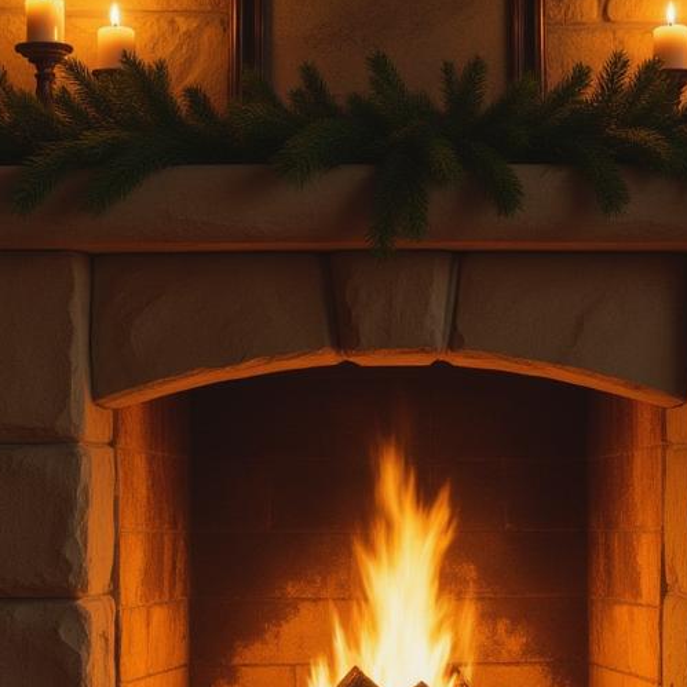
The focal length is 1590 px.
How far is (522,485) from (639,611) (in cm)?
54

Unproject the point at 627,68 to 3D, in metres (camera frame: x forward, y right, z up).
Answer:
(3.03, 0.54, 0.52)

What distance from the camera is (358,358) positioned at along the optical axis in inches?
116

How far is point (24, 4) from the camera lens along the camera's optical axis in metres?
3.26

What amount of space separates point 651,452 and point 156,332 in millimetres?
1022

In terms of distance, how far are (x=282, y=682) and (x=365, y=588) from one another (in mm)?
285

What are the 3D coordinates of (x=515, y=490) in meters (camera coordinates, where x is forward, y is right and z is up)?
(3.67, 0.40, -0.34)

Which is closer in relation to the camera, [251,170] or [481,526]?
[251,170]

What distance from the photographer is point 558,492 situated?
368cm

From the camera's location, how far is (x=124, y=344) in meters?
2.93

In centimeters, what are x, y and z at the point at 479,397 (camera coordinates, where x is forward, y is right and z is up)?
(369, 32, -12)

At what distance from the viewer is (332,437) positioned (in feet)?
12.1

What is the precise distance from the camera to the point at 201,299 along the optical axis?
9.63 ft

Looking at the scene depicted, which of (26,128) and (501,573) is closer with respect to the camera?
(26,128)

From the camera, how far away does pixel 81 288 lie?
2.92 meters

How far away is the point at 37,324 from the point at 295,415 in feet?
3.02

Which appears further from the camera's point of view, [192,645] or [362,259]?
[192,645]

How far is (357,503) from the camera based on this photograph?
366cm

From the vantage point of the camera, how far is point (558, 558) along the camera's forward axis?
366 centimetres

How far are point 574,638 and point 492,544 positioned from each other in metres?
0.29

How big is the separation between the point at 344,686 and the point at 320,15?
1.37 metres
